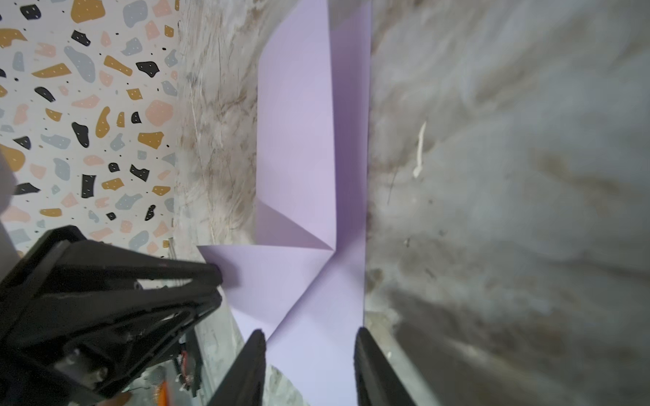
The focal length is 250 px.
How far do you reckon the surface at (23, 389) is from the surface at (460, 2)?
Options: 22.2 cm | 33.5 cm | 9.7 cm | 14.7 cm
22.2 cm

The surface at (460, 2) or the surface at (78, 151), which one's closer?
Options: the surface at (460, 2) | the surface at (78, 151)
the surface at (460, 2)

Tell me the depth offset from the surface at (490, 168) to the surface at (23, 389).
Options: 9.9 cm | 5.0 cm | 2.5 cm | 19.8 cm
2.5 cm

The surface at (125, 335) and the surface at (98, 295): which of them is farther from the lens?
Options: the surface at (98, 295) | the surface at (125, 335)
the surface at (125, 335)

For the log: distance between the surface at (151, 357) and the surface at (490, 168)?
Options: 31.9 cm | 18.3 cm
18.3 cm

